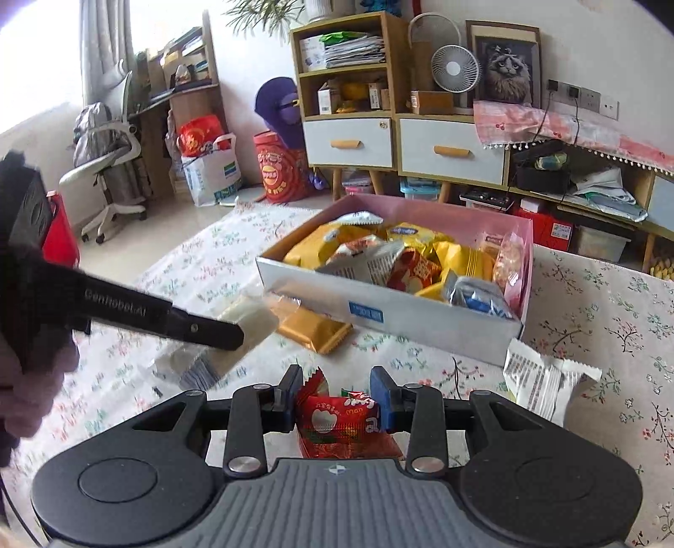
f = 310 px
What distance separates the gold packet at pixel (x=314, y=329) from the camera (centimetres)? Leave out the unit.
27.0
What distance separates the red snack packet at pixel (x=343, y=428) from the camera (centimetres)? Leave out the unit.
10.4
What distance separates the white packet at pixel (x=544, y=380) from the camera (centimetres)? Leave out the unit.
15.7
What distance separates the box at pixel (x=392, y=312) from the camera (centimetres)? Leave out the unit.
24.5
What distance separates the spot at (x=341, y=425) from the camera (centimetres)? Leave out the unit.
10.5
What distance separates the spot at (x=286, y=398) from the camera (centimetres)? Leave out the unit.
9.7
